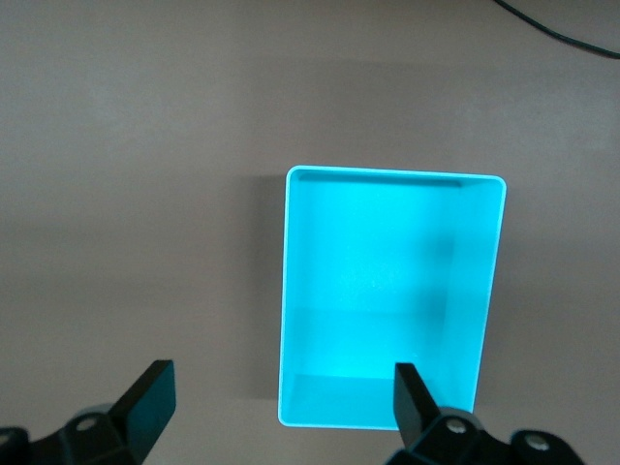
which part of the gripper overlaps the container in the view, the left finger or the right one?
the right finger

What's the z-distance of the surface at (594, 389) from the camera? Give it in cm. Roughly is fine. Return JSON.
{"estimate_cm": 54}

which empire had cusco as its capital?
the inca empire had its capital at cusco.

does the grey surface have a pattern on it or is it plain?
plain, no pattern

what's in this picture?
an empty bright blue rectangular bin sits on a plain grey surface, with two black gripper fingers at the bottom and a bit of black cable in the top right corner.

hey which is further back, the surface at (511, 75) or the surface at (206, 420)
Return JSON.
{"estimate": "surface at (206, 420)"}

